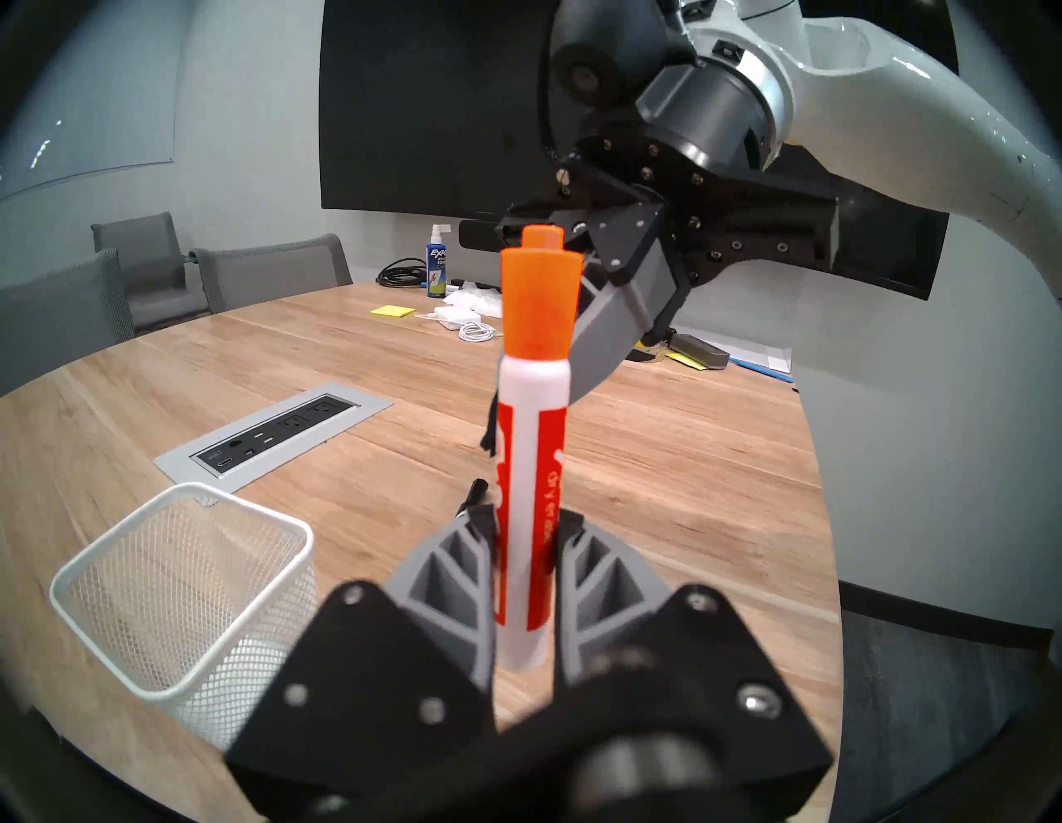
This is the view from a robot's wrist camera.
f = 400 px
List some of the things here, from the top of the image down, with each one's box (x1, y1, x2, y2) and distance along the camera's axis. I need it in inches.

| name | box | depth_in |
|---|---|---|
| black television screen | [319, 0, 957, 299] | 38.2 |
| gray office chair | [91, 212, 207, 331] | 66.3 |
| blue spray bottle | [426, 224, 451, 299] | 40.8 |
| gray office chair | [191, 234, 352, 313] | 34.5 |
| black coiled cable | [376, 258, 427, 288] | 48.7 |
| white coiled cable | [458, 321, 502, 342] | 31.7 |
| white mesh basket | [51, 483, 316, 750] | 7.5 |

